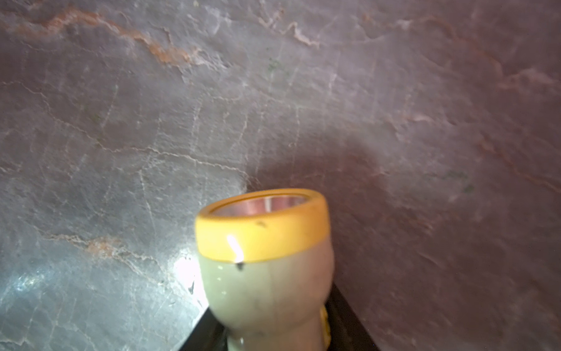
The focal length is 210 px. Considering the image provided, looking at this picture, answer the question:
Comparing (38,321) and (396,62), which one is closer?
(396,62)

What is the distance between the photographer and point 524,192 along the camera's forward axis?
0.089 m

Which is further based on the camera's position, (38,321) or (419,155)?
(38,321)

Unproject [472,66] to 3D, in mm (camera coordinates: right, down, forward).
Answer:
(80, -42, 90)

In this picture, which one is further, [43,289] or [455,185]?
[43,289]

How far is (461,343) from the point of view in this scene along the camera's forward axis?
0.093 m

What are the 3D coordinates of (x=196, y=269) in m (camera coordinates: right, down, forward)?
(-0.042, 0.043, 0.103)

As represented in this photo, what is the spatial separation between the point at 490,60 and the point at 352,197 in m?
0.077

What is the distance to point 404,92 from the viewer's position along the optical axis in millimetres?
92

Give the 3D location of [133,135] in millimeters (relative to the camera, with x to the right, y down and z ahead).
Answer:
(-74, -19, 104)

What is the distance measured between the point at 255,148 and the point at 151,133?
0.054m

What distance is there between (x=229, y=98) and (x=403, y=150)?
81 mm

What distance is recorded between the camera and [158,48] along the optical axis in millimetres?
102

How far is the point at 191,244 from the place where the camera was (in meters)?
0.103

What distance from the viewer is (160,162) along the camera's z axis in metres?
0.103

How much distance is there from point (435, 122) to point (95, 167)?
164 millimetres

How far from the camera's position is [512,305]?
9.1 centimetres

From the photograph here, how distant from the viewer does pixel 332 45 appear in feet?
0.310

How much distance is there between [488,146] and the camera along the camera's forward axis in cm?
9.0

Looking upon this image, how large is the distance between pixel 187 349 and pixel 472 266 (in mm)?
115

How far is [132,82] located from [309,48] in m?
0.088
